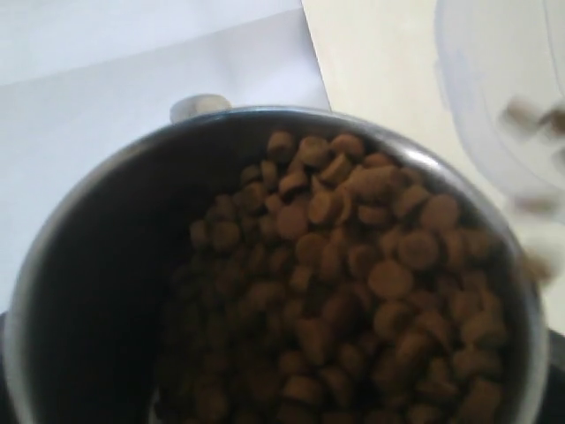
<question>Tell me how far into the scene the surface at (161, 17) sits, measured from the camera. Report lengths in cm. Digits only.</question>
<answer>40.3</answer>
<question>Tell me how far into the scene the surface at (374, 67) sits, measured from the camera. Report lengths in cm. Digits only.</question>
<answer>42.2</answer>
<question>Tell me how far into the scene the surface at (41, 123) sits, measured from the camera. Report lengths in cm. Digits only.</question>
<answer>36.9</answer>
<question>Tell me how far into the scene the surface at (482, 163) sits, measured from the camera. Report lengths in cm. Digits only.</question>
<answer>35.5</answer>
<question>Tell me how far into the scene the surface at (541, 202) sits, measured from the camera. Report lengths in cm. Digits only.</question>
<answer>32.3</answer>
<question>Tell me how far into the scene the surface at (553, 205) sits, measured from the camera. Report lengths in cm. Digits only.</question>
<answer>31.5</answer>
